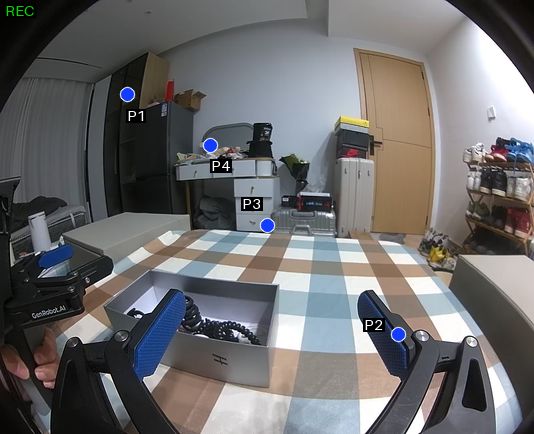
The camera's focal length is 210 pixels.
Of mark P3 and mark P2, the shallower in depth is mark P2.
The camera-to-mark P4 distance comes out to 1.76 meters.
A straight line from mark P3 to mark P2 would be 1.71 meters long.
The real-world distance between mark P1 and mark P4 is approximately 1.48 meters.
